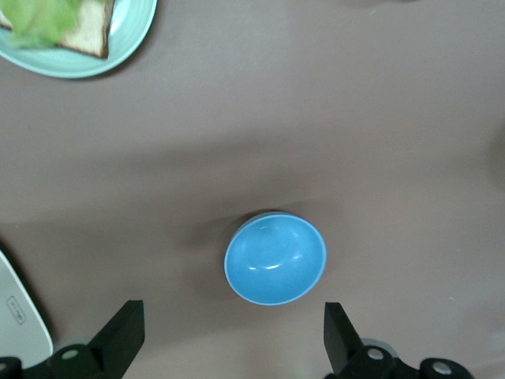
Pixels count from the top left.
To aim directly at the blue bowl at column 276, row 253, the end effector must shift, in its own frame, down.
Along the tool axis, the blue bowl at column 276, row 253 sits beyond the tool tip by 27.4 cm.
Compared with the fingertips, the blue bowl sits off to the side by 4.1 cm to the right.
